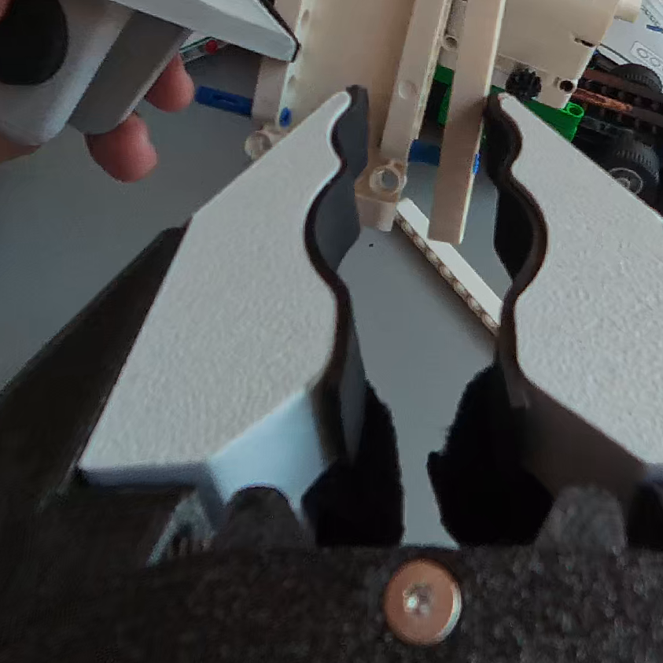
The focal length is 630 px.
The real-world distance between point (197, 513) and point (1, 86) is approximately 13.2 cm.
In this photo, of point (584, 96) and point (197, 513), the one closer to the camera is point (197, 513).
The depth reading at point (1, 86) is 15.6 cm.
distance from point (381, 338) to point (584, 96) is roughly 13.9 cm
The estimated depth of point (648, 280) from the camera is 8.0 cm.
